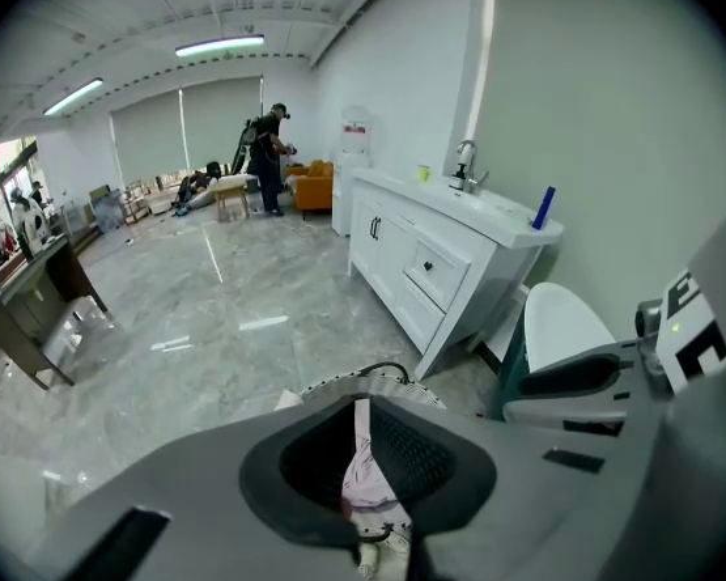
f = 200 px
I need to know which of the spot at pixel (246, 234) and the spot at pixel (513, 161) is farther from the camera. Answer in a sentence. In terms of distance to the camera, between the spot at pixel (246, 234) and the spot at pixel (513, 161) the larger belongs to the spot at pixel (246, 234).
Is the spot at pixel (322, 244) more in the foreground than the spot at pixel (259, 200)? yes
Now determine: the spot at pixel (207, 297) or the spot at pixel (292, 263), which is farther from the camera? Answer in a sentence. Of the two, the spot at pixel (207, 297) and the spot at pixel (292, 263), the farther is the spot at pixel (292, 263).
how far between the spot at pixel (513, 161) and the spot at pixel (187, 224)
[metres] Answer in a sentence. As the crow flies, the spot at pixel (513, 161) to the spot at pixel (187, 224) is 3.92 m.
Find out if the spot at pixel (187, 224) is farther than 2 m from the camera yes
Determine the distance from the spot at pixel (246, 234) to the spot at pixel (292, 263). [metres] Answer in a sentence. A straight line from the spot at pixel (246, 234) to the spot at pixel (292, 263) would be 1.00 m long.
